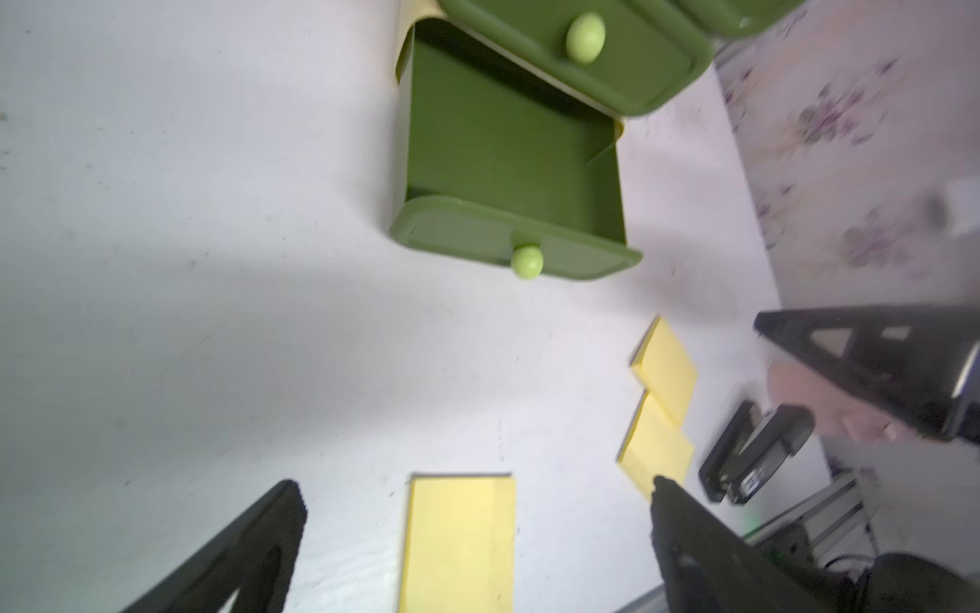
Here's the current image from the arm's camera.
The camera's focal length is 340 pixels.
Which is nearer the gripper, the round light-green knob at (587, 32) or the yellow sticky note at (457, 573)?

yellow sticky note

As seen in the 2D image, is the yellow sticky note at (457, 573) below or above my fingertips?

below

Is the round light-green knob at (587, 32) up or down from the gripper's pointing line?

up

